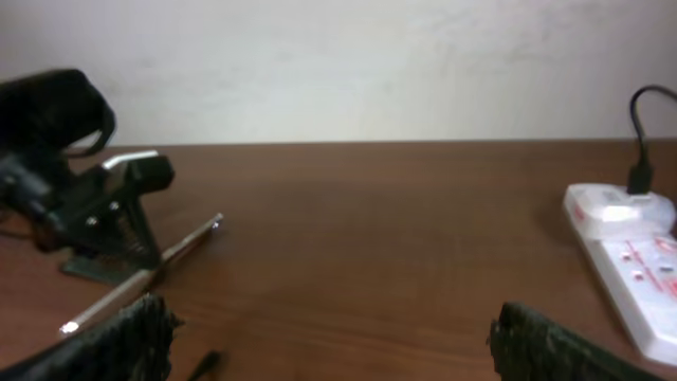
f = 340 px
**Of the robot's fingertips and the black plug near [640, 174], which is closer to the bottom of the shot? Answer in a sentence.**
The robot's fingertips are nearer the bottom of the shot than the black plug near [640, 174].

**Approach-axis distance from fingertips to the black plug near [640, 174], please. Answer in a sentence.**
Measured along the approach axis, the fingertips are short of the black plug near [640, 174] by 0.209 metres.

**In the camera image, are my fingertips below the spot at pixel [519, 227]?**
Yes.

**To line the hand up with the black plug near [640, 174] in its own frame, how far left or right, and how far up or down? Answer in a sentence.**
The in-plane displacement from the gripper axis to the black plug near [640, 174] amounts to 0.268 metres to the right and 0.041 metres down.

